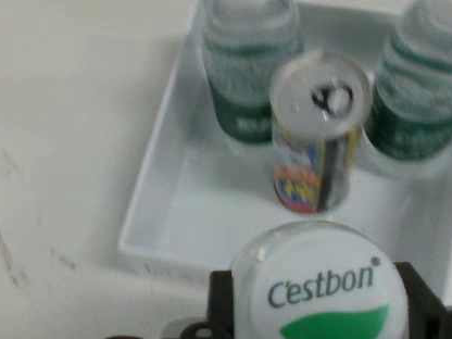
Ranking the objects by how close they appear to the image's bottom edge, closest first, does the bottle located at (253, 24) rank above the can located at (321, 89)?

no

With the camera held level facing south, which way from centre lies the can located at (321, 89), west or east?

west

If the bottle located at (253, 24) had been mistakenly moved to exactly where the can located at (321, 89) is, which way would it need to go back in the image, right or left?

left

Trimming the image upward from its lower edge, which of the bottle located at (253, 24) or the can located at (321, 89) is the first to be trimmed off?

the can

